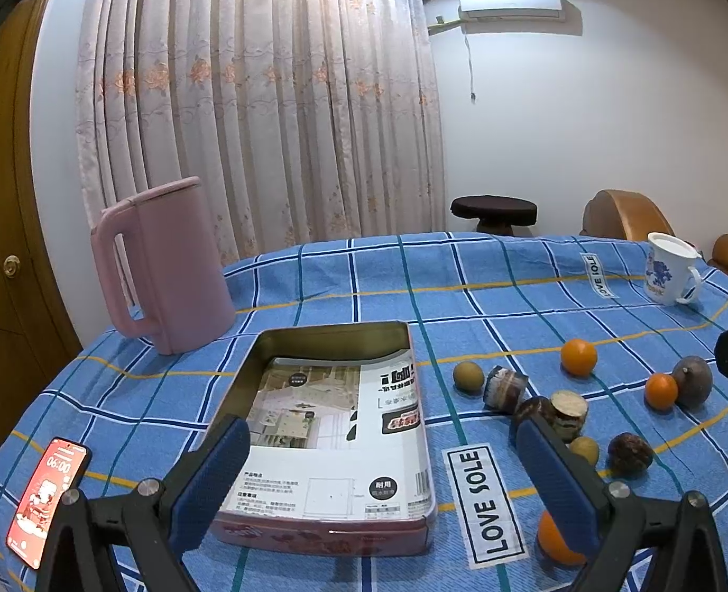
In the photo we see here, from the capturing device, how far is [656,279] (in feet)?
1.18

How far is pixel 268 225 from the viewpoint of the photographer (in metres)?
1.29

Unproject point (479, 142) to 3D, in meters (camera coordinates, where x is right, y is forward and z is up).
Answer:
(0.913, 2.325, 1.270)

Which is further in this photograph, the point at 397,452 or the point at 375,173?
the point at 375,173

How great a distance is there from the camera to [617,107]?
157.9 centimetres

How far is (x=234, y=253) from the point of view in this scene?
1.09 metres

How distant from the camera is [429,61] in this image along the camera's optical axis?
6.686 feet

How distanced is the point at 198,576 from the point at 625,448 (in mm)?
294

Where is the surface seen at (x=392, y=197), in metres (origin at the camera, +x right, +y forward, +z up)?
(0.175, 1.994, 0.626)

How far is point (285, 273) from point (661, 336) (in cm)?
54.1

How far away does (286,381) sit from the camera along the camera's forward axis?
306 millimetres

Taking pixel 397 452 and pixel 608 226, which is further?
pixel 608 226

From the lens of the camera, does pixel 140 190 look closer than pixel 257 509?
No

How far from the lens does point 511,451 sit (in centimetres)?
20.0

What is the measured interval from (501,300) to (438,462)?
273mm

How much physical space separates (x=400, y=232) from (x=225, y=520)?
2131mm

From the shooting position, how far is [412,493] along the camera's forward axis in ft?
0.60

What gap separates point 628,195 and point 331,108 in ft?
4.96

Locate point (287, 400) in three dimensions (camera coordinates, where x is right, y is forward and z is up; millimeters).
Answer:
(-71, 282, -94)

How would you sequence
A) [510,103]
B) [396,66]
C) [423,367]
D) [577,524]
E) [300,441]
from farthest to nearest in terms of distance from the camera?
1. [510,103]
2. [396,66]
3. [423,367]
4. [300,441]
5. [577,524]

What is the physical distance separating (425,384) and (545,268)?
29.7cm

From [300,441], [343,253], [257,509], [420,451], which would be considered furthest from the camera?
[343,253]

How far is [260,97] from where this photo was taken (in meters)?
1.07
